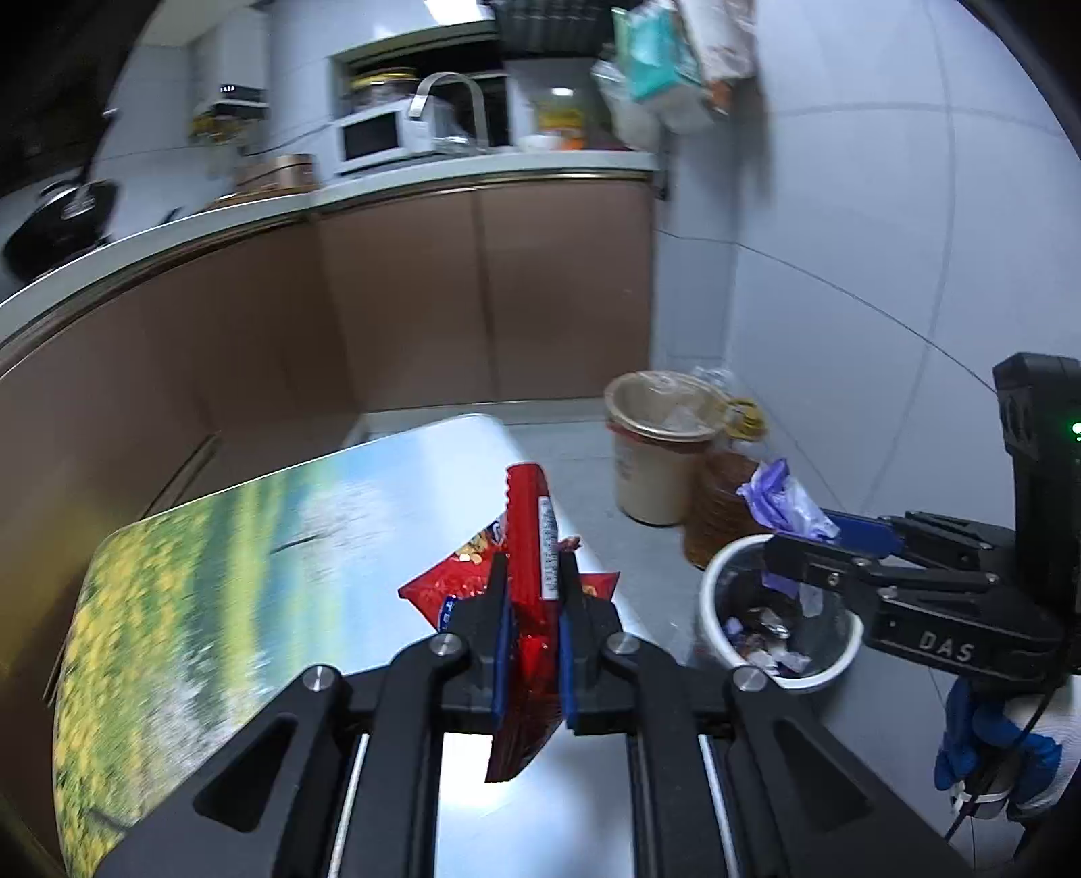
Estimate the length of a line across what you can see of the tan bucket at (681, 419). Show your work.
Physical size ≈ 35.3 cm
Edges: (665, 371), (665, 525)
Size in pixels = 525 - 371 = 154 px
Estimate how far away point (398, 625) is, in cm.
26.0
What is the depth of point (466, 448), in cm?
42.2
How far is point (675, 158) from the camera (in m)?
0.69
